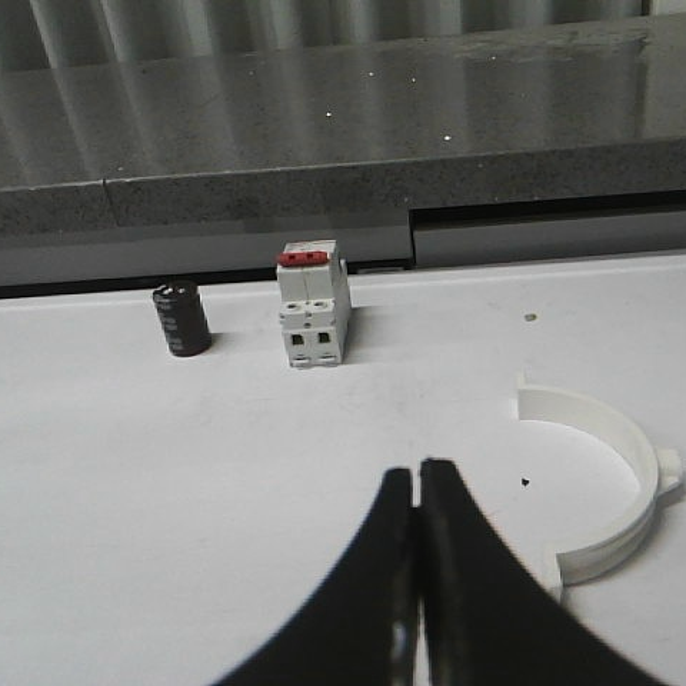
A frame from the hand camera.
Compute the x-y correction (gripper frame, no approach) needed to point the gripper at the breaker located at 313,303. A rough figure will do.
Left: 0.07 meters / down: 0.07 meters.
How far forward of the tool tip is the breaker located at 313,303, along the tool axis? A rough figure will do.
0.33 meters.
